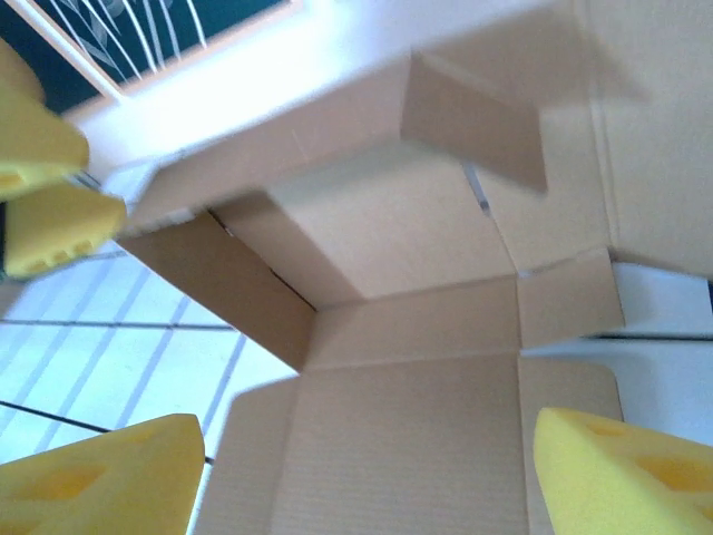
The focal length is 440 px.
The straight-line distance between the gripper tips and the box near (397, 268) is 18.7 cm.
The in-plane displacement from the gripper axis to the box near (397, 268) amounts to 2.3 cm right and 4.8 cm down.
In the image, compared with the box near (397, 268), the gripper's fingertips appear lower.
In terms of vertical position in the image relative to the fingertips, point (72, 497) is further down.
